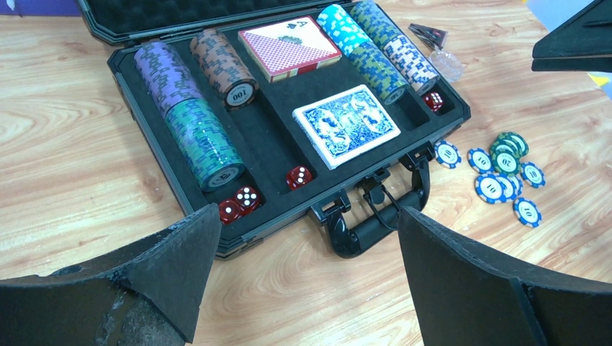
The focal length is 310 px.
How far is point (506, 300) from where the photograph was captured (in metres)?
0.069

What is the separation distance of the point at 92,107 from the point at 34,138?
0.054 metres

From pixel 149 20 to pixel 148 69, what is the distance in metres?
0.070

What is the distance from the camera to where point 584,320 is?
52 mm

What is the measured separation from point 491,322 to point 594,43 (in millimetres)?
277

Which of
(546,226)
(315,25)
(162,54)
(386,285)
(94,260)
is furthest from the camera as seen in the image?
(546,226)

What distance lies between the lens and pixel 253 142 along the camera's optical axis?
29.4 cm

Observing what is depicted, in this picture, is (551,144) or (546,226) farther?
(551,144)

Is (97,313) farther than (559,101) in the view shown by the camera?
No

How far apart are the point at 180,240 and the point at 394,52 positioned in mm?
341

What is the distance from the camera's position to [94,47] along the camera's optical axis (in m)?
0.330

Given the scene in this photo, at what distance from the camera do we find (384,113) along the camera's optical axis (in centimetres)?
31.5

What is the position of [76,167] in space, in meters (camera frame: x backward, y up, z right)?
(-0.271, 0.007, -0.207)

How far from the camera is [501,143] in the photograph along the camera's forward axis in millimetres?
423

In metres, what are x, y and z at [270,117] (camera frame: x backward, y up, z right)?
(-0.299, 0.056, -0.039)

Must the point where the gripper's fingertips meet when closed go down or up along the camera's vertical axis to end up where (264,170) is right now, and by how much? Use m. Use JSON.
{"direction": "up", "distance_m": 0.022}

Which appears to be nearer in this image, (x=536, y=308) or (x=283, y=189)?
(x=536, y=308)

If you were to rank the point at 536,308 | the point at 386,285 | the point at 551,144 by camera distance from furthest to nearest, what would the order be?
the point at 551,144
the point at 386,285
the point at 536,308

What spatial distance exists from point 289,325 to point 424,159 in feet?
0.679

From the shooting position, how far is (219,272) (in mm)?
265

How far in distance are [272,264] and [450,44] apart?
0.465 metres

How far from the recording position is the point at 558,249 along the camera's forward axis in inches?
14.84

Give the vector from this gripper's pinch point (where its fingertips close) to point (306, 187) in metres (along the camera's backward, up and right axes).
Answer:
(-0.114, 0.008, -0.003)

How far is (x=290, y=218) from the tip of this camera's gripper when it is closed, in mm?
108

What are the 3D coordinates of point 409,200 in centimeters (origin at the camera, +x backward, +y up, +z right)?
(-32.3, -2.5, 10.1)

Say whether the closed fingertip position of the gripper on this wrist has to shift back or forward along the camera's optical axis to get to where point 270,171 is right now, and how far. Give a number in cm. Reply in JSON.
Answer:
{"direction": "forward", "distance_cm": 13.5}

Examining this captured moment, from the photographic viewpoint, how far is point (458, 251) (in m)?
0.092
